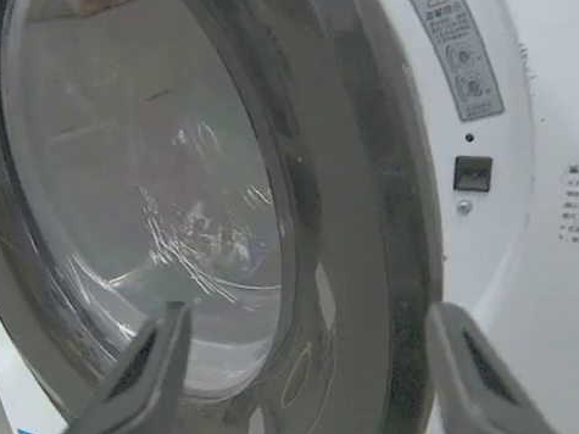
the point at x=407, y=6 distance from lens: 36.2 cm
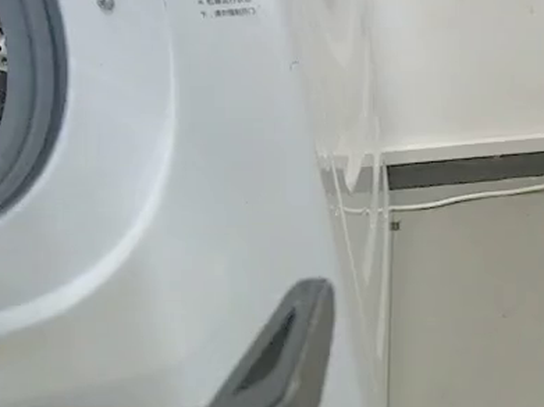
the white washing machine located at x=188, y=184 distance from lens: 45.7 cm
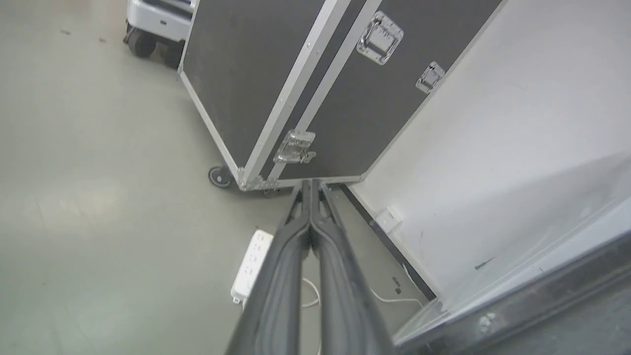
the point at x=416, y=180 distance from lens: 116.9 cm
